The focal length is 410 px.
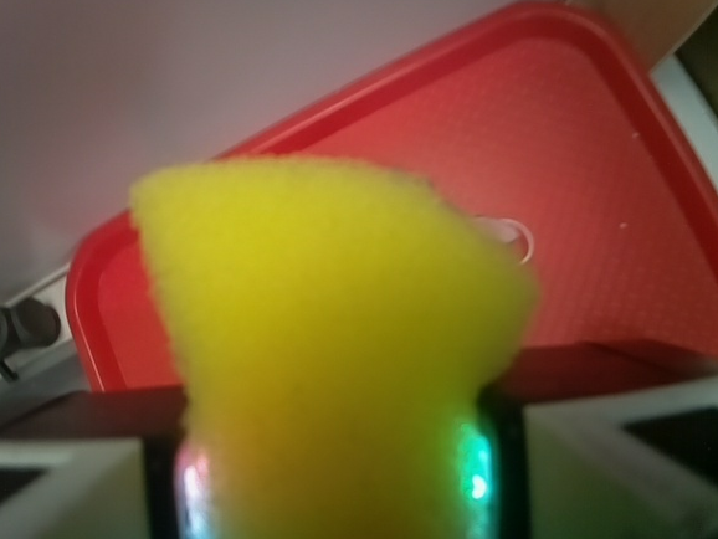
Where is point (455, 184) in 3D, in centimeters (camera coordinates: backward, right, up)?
(-26.2, 6.1, 5.4)

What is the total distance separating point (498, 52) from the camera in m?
0.267

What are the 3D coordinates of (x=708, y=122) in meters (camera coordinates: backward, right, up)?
(-0.248, 0.224, 0.094)

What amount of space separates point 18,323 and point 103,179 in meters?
0.140

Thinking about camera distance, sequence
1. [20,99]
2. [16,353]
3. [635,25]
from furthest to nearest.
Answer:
1. [16,353]
2. [635,25]
3. [20,99]

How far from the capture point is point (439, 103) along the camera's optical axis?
0.269m

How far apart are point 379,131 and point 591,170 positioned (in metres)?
0.135

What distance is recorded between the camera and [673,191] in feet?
0.791

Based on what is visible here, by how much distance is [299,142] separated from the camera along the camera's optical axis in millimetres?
275

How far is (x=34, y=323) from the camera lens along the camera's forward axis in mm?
289

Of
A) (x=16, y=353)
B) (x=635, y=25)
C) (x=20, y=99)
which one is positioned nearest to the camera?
(x=20, y=99)

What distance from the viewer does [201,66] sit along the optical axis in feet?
0.679

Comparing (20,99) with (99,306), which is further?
(99,306)

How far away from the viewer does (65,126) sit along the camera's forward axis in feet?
0.660

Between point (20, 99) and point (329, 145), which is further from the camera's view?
point (329, 145)

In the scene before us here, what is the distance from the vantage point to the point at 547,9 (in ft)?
0.826

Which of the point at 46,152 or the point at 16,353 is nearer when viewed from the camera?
the point at 46,152

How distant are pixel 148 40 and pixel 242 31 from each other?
4.6cm

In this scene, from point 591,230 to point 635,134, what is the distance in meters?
0.067

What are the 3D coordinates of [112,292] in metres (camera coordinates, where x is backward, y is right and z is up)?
(-0.290, -0.183, -0.017)

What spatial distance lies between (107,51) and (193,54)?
0.132ft

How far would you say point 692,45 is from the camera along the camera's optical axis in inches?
9.41

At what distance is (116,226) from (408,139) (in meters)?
0.218
